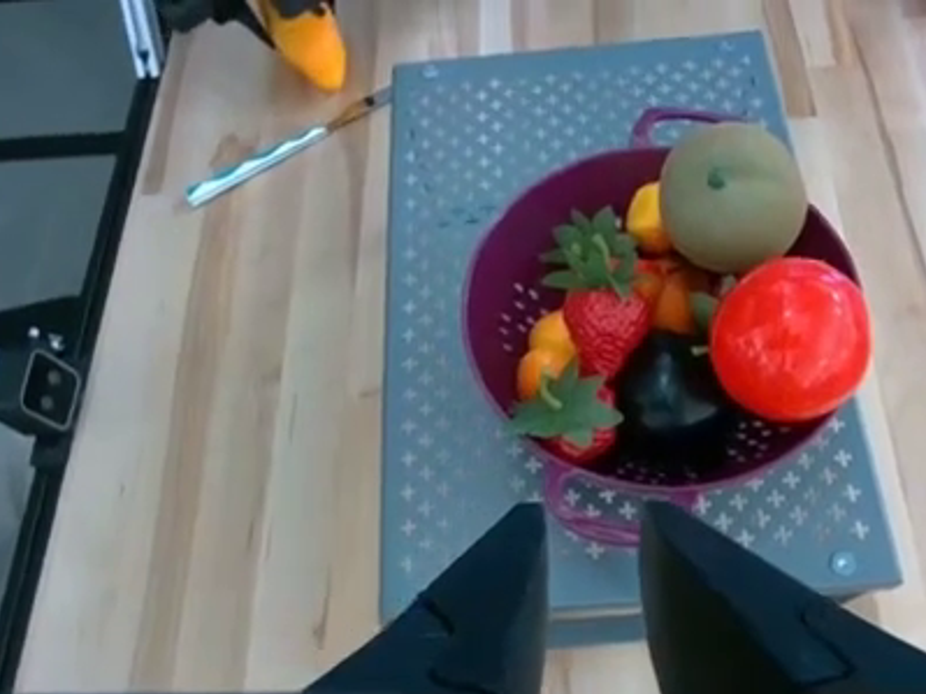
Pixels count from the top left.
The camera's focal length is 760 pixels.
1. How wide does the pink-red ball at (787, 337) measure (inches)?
2.1 in
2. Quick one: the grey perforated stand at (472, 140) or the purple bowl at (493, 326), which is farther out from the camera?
The grey perforated stand
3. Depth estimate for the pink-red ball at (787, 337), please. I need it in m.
0.244 m
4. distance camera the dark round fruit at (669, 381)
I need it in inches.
10.9 in
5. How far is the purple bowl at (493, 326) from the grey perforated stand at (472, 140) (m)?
0.153 m
